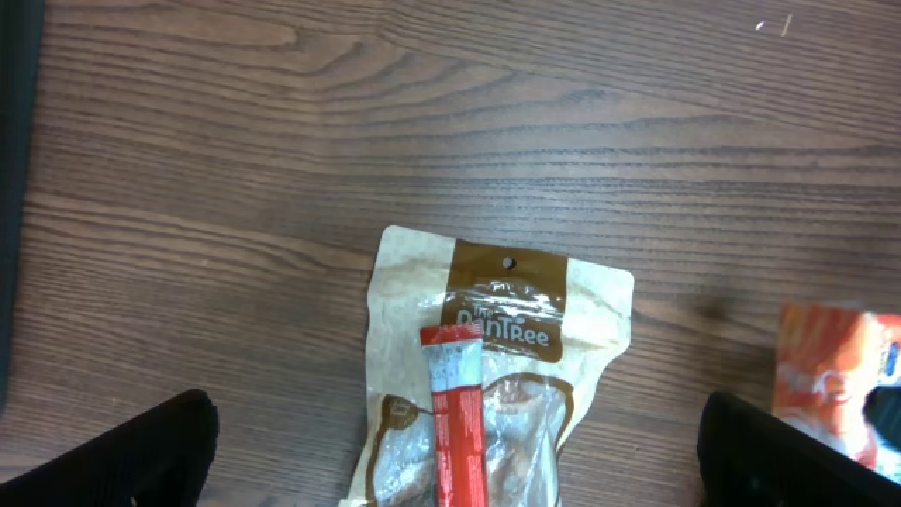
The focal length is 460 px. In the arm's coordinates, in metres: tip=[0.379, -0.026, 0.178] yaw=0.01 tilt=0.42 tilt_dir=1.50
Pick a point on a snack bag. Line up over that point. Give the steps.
Snack bag: at (545, 302)
Spot straight below the gripper: (439, 304)
Error right in the image ≈ 0.061 m
Error up in the image ≈ 0.000 m
Image right, in the arm's axes = (cos(yaw), sin(yaw)) = (cos(0.01), sin(0.01)) = (1.000, 0.010)
Image up, in the arm's axes = (-sin(yaw), cos(yaw)) = (-0.010, 1.000)
Move = error right × image right + error up × image up = 0.061 × (1.000, 0.010) + 0.000 × (-0.010, 1.000) = (0.061, 0.001) m
Target = tip + move = (0.379, -0.026) + (0.061, 0.001) = (0.440, -0.025) m
Length of the move = √(0.061² + 0.001²) = 0.061 m
Already lined up (within 0.02 m)? 0.061 ≥ 0.02, so no
